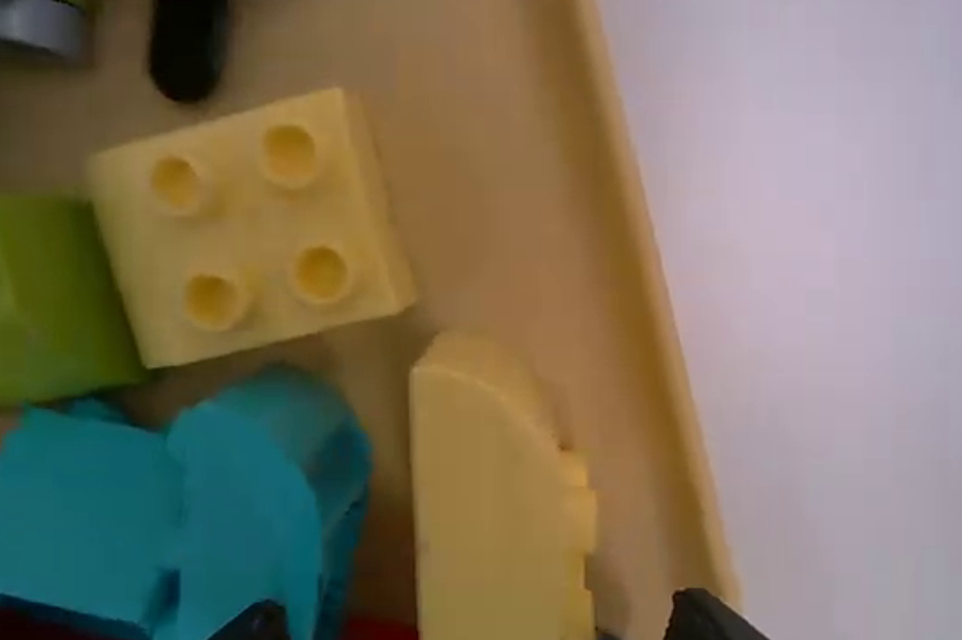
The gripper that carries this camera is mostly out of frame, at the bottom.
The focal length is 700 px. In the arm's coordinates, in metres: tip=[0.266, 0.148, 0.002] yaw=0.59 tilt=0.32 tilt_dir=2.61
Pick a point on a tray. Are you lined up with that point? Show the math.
Tray: at (471, 49)
Spot straight below the gripper: (482, 626)
Gap right in the picture ≈ -0.005 m
Gap up in the picture ≈ 0.083 m
Picture right, in the arm's axes = (cos(yaw), sin(yaw)) = (cos(0.59), sin(0.59)) = (0.831, 0.556)
Picture up, in the arm's axes = (-sin(yaw), cos(yaw)) = (-0.556, 0.831)
Move = gap right · picture right + gap up · picture up = -0.005 · (0.831, 0.556) + 0.083 · (-0.556, 0.831) = (-0.050, 0.066) m
Target = tip + move = (0.266, 0.148) + (-0.050, 0.066) = (0.216, 0.214) m
Distance to move = √((-0.050)² + 0.066²) = 0.083 m
Lined up (within 0.02 m)? 0.083 ≥ 0.02, so no
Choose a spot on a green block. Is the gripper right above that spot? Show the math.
Green block: at (4, 305)
Spot straight below the gripper: (482, 626)
Gap right in the picture ≈ -0.064 m
Gap up in the picture ≈ 0.045 m
Picture right, in the arm's axes = (cos(yaw), sin(yaw)) = (cos(0.59), sin(0.59)) = (0.831, 0.556)
Picture up, in the arm's axes = (-sin(yaw), cos(yaw)) = (-0.556, 0.831)
Move = gap right · picture right + gap up · picture up = -0.064 · (0.831, 0.556) + 0.045 · (-0.556, 0.831) = (-0.078, 0.002) m
Target = tip + move = (0.266, 0.148) + (-0.078, 0.002) = (0.188, 0.150) m
Distance to move = √((-0.078)² + 0.002²) = 0.078 m
Lined up (within 0.02 m)? 0.078 ≥ 0.02, so no
